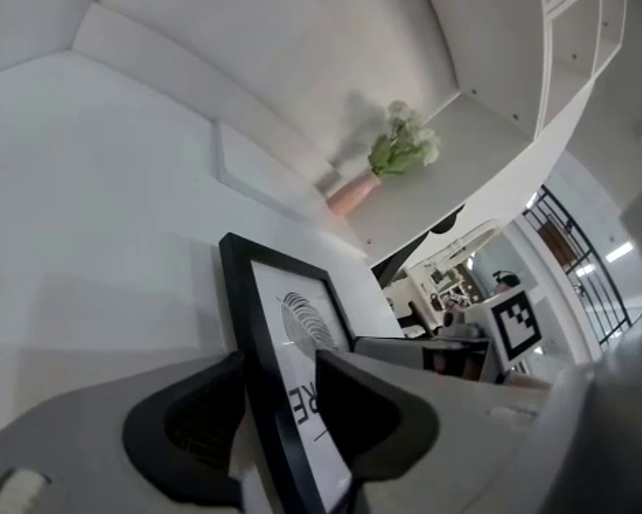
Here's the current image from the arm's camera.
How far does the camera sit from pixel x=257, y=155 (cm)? 32.8 cm
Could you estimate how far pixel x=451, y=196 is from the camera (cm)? 43.3 cm
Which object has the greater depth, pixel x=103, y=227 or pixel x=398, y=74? Pixel x=398, y=74
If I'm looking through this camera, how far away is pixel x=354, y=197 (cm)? 47.9 cm
